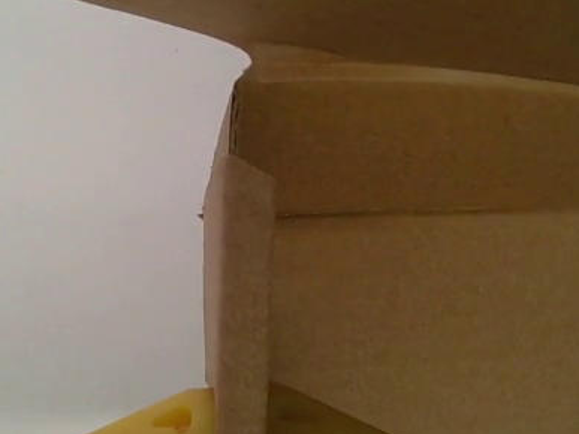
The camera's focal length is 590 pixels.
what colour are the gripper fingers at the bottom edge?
the gripper fingers are yellow.
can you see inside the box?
yes, you can
Let me check the distance from the surface at (335, 353) to the surface at (47, 388).
About 14.5cm
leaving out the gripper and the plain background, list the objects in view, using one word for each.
box
Could you estimate how far the paper box at (479, 337) is from the camera?
About 14.4cm
